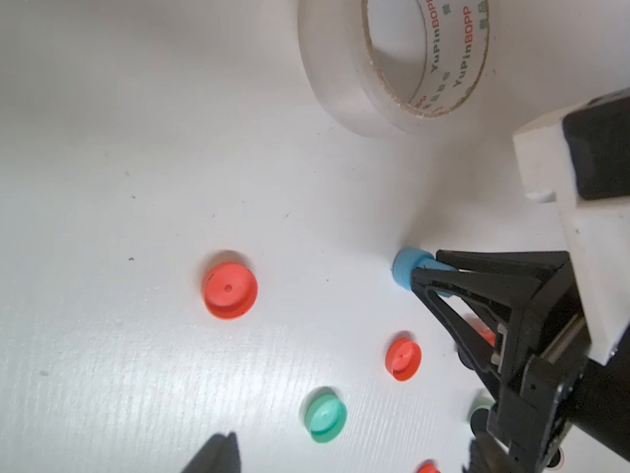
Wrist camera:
<question>Passing an item from the spot of the red round cap at column 232, row 283 to the spot of the tape roll, which image direction does it move: right or left?</question>
<answer>Right.</answer>
<question>After turning the image 90 degrees counterclockwise, is the red round cap at column 232, row 283 above or below the tape roll?</question>
<answer>Below.</answer>
